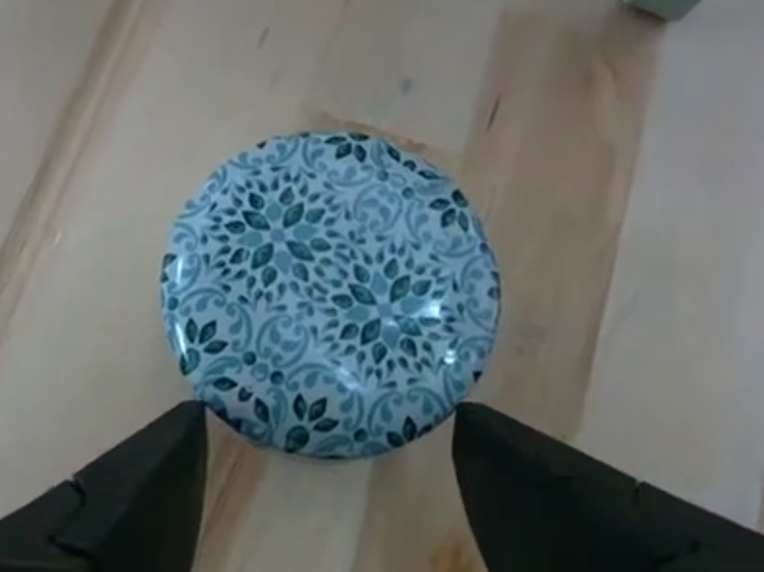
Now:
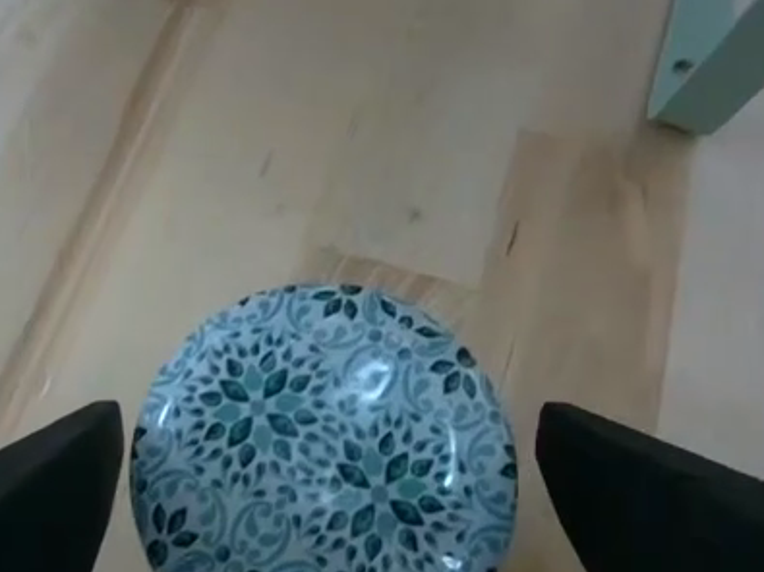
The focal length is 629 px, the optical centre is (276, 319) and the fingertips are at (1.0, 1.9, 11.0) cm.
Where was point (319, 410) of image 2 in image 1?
[332, 238]
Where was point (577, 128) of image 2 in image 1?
[557, 9]
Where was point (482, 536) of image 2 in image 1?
[470, 344]
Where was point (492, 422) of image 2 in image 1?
[481, 251]
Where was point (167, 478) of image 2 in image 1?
[197, 295]
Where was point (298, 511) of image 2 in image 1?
[315, 323]
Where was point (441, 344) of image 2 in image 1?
[439, 186]
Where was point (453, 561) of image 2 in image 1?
[446, 364]
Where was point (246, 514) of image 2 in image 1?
[270, 325]
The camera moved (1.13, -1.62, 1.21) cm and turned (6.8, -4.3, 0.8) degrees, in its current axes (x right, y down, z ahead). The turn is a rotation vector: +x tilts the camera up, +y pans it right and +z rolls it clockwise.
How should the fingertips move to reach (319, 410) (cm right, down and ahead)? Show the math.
Match in image 1: (332, 238)
Lens distortion: small
Without the rotation = (332, 238) rotated by (-6.8, 4.3, -0.8) degrees = (379, 312)
Shift in y = 312 - 410 = -98 px
Pixels from centre = 312 - 319 = -7 px
Depth = (focal length * move down - pixels from centre * move ahead) / shift = (629 * (-1.62) - (-7) * 1.21) / (-98) = (-1018.98 - (-8.47)) / (-98) = -1010.51 / (-98) = 10.3 cm
Right of the camera = (x - centre x) * depth / focal length = (319 - 276) * 10.3 / 629 = 0.7 cm
Down from the camera = (y - centre y) * depth / focal length = (410 - 319) * 10.3 / 629 = 1.5 cm
From the fingertips = (right, down, depth) - fingertips = (0.7, 1.5, 10.3) - (1.0, 1.9, 11.0) = (-0.3, -0.4, -0.7) cm
Would the fingertips close on that exact spot? yes
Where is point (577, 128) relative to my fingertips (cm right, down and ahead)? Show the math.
Match in image 1: (557, 9)
Lens distortion: small
Without the rotation = (557, 9) rotated by (-6.8, 4.3, -0.8) degrees = (596, 84)
Shift in y = 84 - 128 = -44 px
Pixels from centre = 84 - 319 = -235 px
Depth = (focal length * move down - pixels from centre * move ahead) / shift = (629 * (-1.62) - (-235) * 1.21) / (-44) = (-1018.98 - (-284.35)) / (-44) = -734.63 / (-44) = 16.7 cm
Right of the camera = (x - centre x) * depth / focal length = (577 - 276) * 16.7 / 629 = 8.0 cm
Down from the camera = (y - centre y) * depth / focal length = (128 - 319) * 16.7 / 629 = -5.1 cm
From the fingertips = (right, down, depth) - fingertips = (8.0, -5.1, 16.7) - (1.0, 1.9, 11.0) = (7.0, -7.0, 5.7) cm
Would the fingertips close on that exact spot? no
